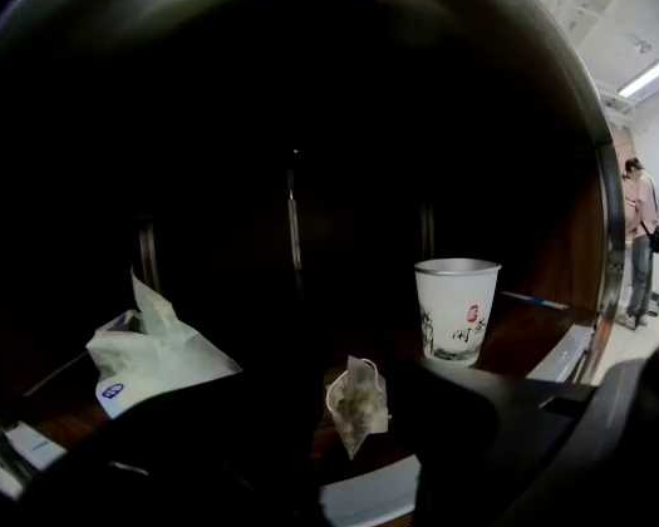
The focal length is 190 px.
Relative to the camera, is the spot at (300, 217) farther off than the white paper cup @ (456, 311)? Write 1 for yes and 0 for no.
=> 1
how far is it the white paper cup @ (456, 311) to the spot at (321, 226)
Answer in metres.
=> 0.32 metres
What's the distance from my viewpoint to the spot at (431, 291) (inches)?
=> 5 inches
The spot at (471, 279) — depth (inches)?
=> 4 inches
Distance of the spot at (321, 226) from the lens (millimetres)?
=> 391 millimetres
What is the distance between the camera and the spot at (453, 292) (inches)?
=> 4 inches
